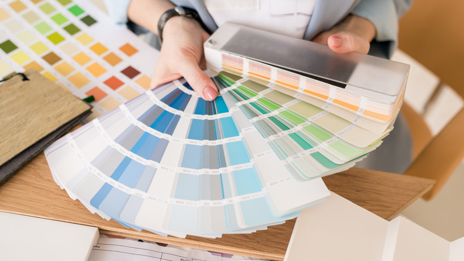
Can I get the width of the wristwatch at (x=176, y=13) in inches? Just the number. 1.4
